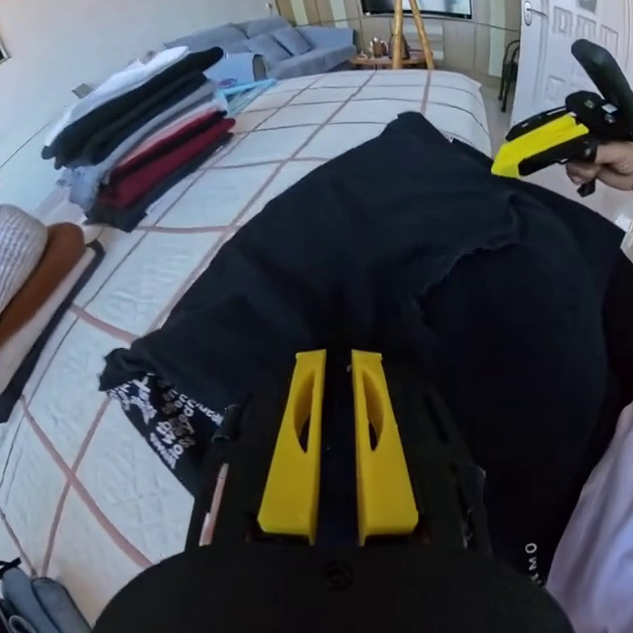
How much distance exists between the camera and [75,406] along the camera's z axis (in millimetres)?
262

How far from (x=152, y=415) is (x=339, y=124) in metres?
0.59

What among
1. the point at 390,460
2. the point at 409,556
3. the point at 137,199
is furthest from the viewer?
the point at 137,199

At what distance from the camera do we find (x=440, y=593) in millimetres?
34

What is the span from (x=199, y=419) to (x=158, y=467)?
0.06 metres

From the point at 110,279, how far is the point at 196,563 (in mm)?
469

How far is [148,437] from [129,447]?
4.5 cm

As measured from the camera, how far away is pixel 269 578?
0.04m

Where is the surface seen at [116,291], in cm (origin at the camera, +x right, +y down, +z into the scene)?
(-29.2, -4.5, 35.7)

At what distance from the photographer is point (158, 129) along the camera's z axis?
41.2 cm

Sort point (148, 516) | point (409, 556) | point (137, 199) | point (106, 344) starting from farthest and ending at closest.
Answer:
point (137, 199) → point (106, 344) → point (148, 516) → point (409, 556)

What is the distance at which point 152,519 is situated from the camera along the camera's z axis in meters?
0.17

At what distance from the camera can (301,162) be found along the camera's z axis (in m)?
0.43

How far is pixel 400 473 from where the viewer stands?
2.62 inches

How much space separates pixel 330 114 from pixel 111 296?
57.1 centimetres

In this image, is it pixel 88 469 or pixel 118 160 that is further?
pixel 118 160

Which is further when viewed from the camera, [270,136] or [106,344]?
[270,136]

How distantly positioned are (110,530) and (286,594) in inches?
10.57

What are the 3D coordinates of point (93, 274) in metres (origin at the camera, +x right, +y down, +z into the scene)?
(-0.393, -0.088, 0.411)

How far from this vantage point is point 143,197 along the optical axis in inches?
18.24

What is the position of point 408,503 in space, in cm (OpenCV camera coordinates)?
(2.3, 4.6, 5.8)

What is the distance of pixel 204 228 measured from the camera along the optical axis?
0.38 metres
